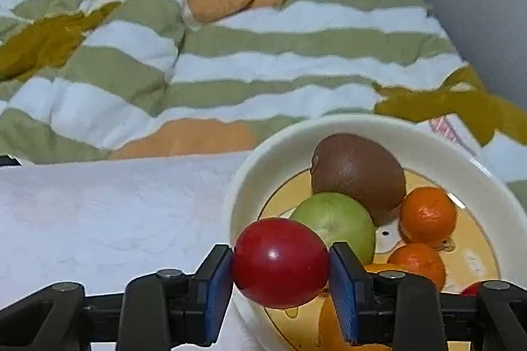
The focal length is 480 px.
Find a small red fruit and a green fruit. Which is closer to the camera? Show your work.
Small red fruit: pixel (279, 261), depth ≈ 14.1 cm
Green fruit: pixel (337, 224), depth ≈ 24.0 cm
Comparison: 14.1 < 24.0
Closer: small red fruit
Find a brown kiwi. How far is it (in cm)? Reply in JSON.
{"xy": [356, 172], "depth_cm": 28.1}
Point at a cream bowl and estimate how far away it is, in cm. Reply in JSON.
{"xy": [489, 184], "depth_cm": 30.8}
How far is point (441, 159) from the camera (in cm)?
32.6
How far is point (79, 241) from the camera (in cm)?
26.2
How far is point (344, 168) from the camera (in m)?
0.28
